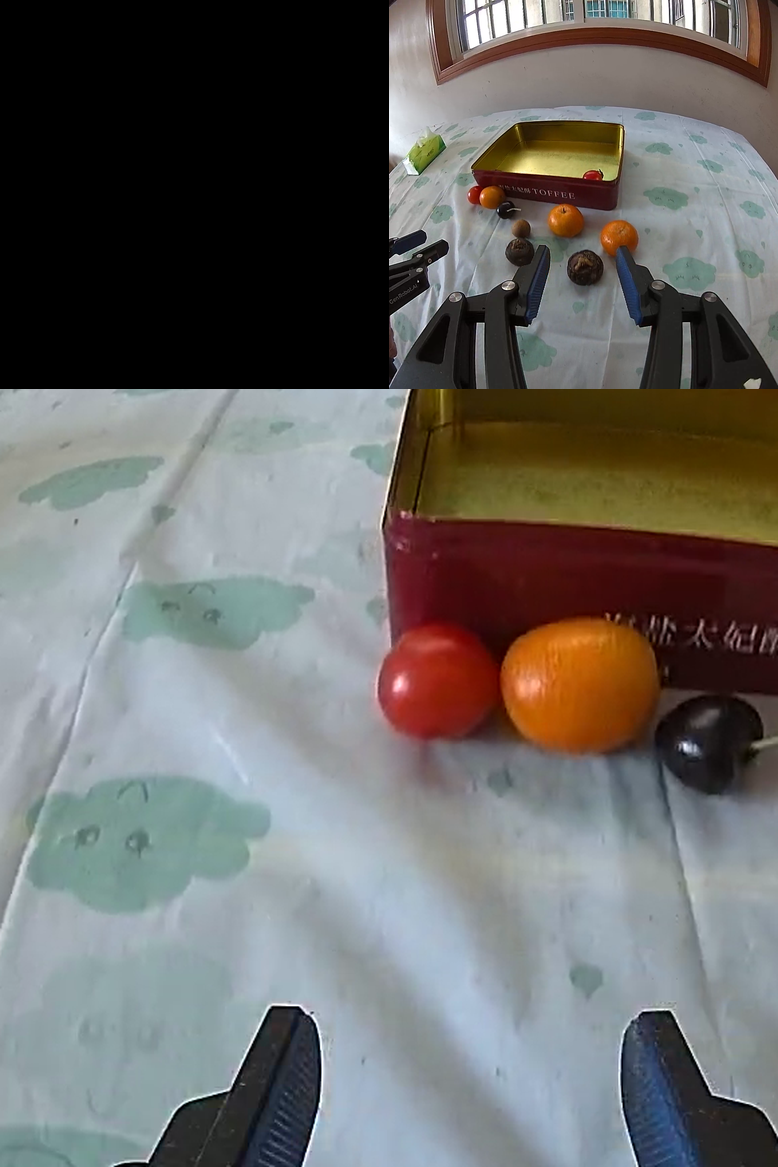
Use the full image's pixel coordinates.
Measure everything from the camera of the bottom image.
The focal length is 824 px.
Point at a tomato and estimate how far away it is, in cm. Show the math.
Location: (439, 680)
Edges: (376, 685), (498, 678)
Apparent span = √((498 − 376)² + (685 − 678)²) = 122 px
Real span ≈ 3.1 cm
Depth = focal length × real span ÷ apparent span = 824 × 3.1 ÷ 122 = 20.9 cm
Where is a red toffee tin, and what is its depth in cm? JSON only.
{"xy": [745, 633], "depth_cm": 21.5}
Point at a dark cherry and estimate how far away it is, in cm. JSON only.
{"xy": [712, 740], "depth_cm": 19.5}
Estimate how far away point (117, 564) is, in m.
0.28
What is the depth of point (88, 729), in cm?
22.2
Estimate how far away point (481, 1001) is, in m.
0.17
